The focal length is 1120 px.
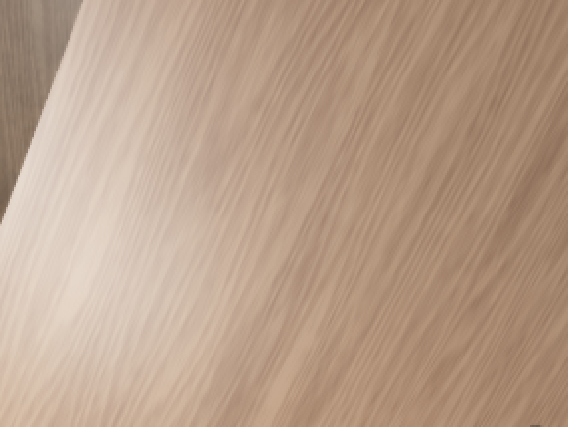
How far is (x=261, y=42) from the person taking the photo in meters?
0.381

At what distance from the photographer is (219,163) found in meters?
0.395

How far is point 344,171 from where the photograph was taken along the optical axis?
39.3cm

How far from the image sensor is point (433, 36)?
377 mm

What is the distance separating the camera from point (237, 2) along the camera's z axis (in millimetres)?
377

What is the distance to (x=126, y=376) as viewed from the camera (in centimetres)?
42.3
